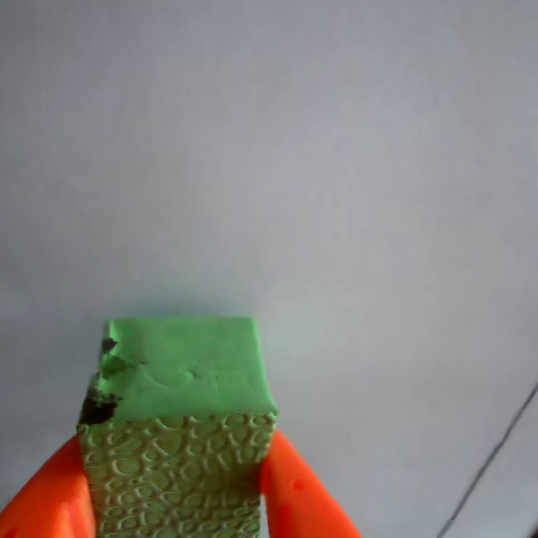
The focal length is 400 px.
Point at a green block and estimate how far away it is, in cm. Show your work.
Position in the image: (176, 427)
Edges: (78, 427), (273, 427)
Size in pixels = 273 - 78 = 195 px
True size ~ 3.7 cm
Depth = focal length * true size / size in pixels = 400 * 3.7 / 195 = 7.6 cm
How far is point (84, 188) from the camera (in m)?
0.095
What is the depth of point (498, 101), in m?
0.094
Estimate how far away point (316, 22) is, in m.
0.085
